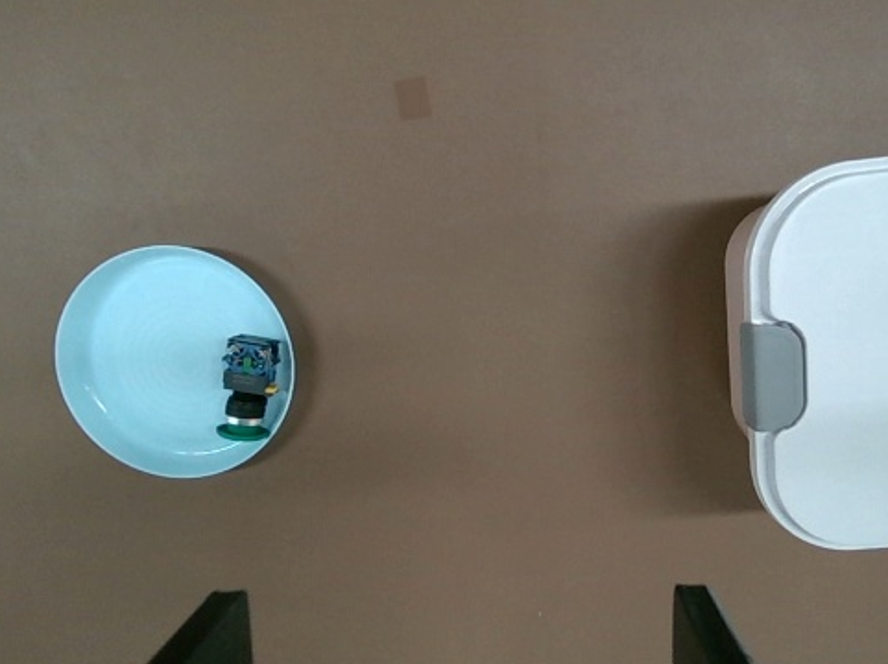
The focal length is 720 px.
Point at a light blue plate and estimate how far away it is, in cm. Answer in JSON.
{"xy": [146, 323], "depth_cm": 56.1}
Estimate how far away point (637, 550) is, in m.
0.599
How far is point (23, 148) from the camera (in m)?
0.538
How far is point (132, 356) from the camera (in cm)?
56.5
